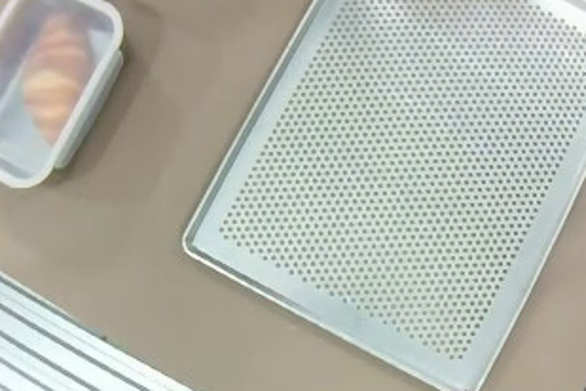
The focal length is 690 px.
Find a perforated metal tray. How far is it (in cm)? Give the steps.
Position in the image: (399, 177)
Opposite edges: (276, 68), (562, 219)
Apparent span = sqrt((562 - 276)**2 + (219 - 68)**2) = 323 px
Physical span ~ 30.6 cm
Depth = focal length * physical span / apparent span = 690 * 30.6 / 323 = 65.4 cm
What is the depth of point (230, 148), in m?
0.642
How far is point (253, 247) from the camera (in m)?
0.636
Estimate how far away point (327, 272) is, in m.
0.631
